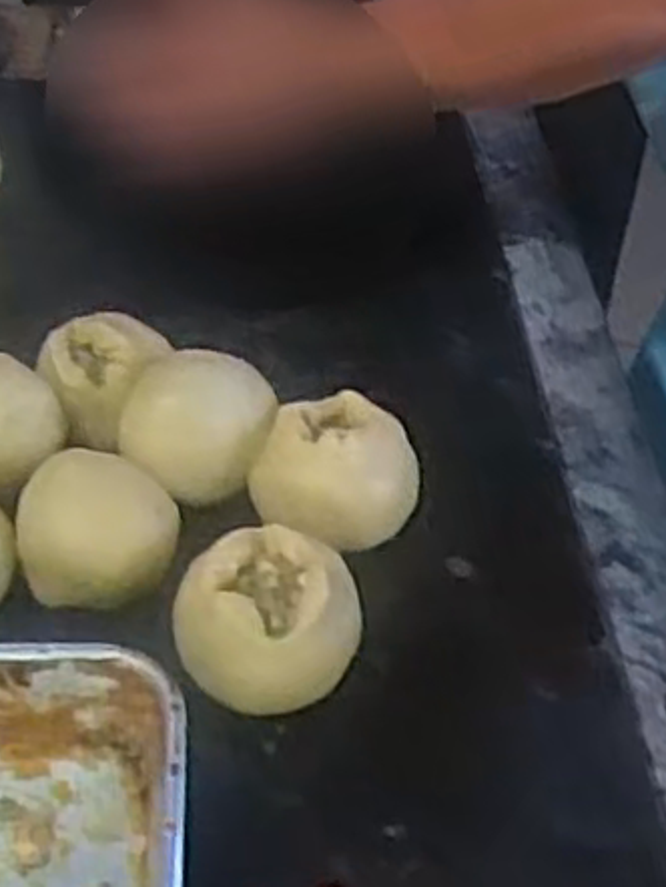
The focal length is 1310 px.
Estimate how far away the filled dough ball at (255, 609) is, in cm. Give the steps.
Opposite edges: (171, 620), (363, 620)
True span ≈ 8.2 cm
Span in the image = 363 − 171 = 192 px
Depth = focal length × true span / span in the image = 1310 × 8.2 / 192 = 55.9 cm
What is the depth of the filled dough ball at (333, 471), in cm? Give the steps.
Opposite edges: (248, 474), (421, 474)
True span ≈ 8.3 cm
Span in the image = 421 − 248 = 173 px
Depth = focal length × true span / span in the image = 1310 × 8.3 / 173 = 62.8 cm
